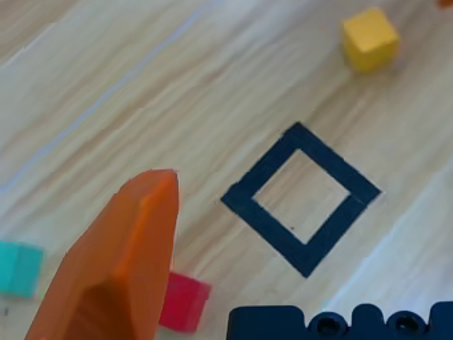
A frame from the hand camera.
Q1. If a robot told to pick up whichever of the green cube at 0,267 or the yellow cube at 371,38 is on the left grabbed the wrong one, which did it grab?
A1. the yellow cube

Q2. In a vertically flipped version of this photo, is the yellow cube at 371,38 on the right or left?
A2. right

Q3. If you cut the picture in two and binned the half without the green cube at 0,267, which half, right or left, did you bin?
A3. right

